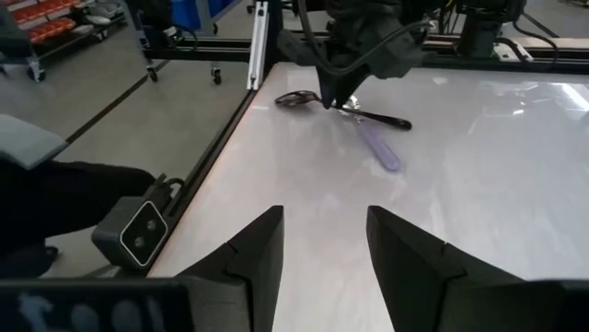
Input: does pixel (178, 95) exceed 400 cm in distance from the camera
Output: no
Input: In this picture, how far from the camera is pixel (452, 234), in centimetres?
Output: 27.2 cm
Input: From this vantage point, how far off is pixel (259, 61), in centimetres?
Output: 51.6 cm
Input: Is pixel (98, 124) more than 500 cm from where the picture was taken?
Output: no
